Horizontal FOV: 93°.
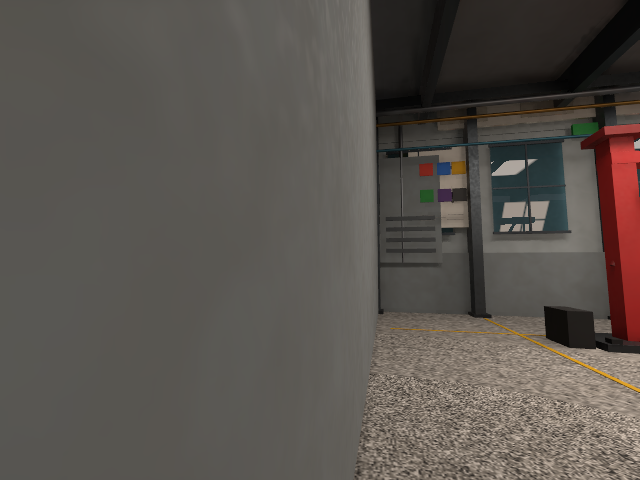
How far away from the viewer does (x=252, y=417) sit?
0.996 feet

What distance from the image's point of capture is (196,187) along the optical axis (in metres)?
0.218

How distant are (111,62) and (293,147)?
1.035 feet

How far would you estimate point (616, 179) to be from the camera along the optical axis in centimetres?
348.8

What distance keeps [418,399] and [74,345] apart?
219.2cm

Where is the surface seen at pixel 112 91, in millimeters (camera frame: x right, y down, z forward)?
(-104, -74, 151)

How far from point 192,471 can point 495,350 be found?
145.13 inches

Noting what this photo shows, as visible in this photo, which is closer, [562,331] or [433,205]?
[562,331]

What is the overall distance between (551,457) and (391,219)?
5080mm

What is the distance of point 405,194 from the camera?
6.233 meters

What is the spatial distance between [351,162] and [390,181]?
5290mm

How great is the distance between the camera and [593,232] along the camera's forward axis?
18.417 ft

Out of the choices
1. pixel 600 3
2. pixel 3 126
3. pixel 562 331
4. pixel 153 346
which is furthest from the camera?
pixel 600 3

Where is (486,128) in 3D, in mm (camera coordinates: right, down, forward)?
(3400, -2277, 6167)

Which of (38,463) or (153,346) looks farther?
(153,346)

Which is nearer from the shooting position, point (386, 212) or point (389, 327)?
point (389, 327)

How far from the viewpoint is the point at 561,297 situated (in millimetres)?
5554

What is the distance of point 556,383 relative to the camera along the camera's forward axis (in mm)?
2245

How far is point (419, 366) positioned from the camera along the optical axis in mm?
2623

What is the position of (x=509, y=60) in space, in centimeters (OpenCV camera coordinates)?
(326.3, -309.1, 520.1)

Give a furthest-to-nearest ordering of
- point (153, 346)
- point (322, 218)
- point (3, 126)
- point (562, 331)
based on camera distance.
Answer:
point (562, 331) → point (322, 218) → point (153, 346) → point (3, 126)

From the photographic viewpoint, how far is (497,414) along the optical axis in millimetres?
1748

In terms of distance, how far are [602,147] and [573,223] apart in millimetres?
2585
